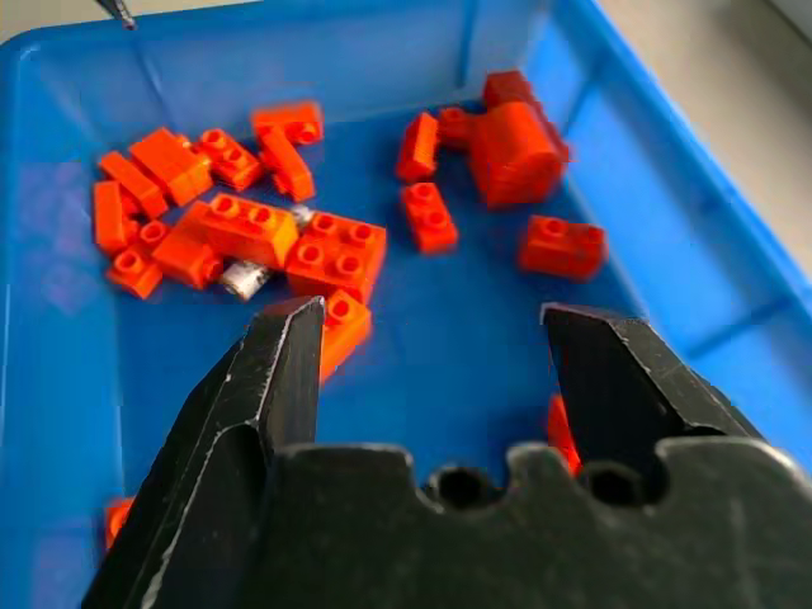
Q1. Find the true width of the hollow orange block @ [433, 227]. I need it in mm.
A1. 16 mm

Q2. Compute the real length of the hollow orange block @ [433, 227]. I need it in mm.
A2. 32 mm

